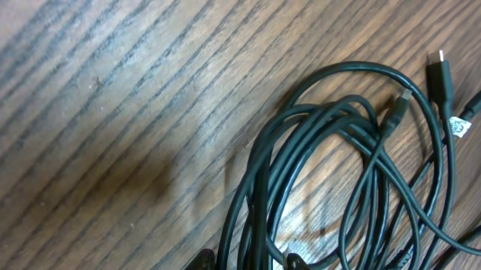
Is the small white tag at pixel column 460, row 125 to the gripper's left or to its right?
right
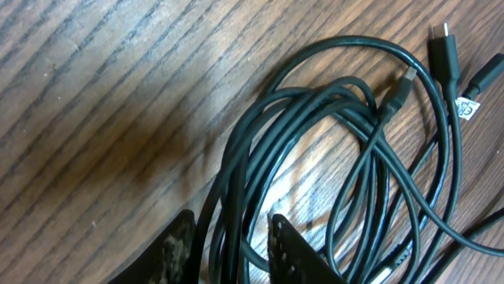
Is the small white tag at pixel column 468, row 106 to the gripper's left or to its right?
right
